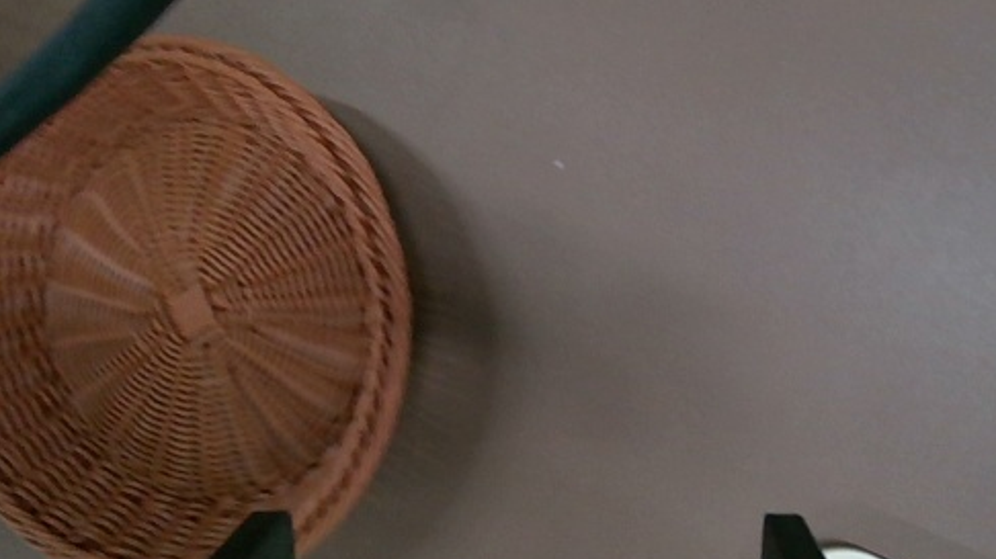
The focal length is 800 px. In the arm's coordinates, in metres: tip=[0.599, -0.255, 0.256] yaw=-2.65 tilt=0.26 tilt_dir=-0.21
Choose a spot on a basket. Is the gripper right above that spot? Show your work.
Basket: at (171, 297)
Going straight down, the gripper lands at: (667, 369)
Offset right in the image ~ -0.283 m
Offset up in the image ~ 0.039 m
Image right, in the arm's axes = (cos(yaw), sin(yaw)) = (cos(-2.65), sin(-2.65)) = (-0.882, -0.472)
Image up, in the arm's axes = (-sin(yaw), cos(yaw)) = (0.472, -0.882)
Move = offset right * image right + offset up * image up = -0.283 * (-0.882, -0.472) + 0.039 * (0.472, -0.882) = (0.268, 0.099) m
Goal = tip + move = (0.599, -0.255) + (0.268, 0.099) = (0.867, -0.156) m
Distance to move = sqrt(0.268**2 + 0.099**2) = 0.286 m
Lined up (within 0.02 m)? 0.286 >= 0.02, so no
